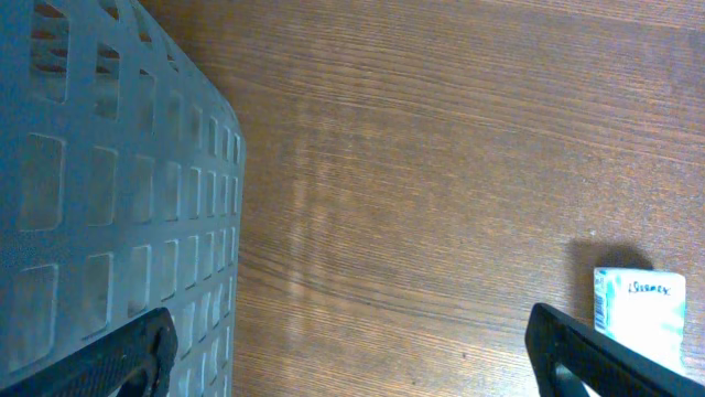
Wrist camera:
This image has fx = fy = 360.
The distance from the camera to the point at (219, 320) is 25.3 centimeters.
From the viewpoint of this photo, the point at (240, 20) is 32.1 centimeters away.
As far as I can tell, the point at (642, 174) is 28.5 centimeters from the camera.
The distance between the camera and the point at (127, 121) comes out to 13.4 centimeters.
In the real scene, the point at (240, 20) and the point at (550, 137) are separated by 28.7 centimeters, point to point.
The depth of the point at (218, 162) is 24.0 centimeters.
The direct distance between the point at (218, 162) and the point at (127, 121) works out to 10.6 centimeters.
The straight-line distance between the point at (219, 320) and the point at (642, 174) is 34.6 centimeters.
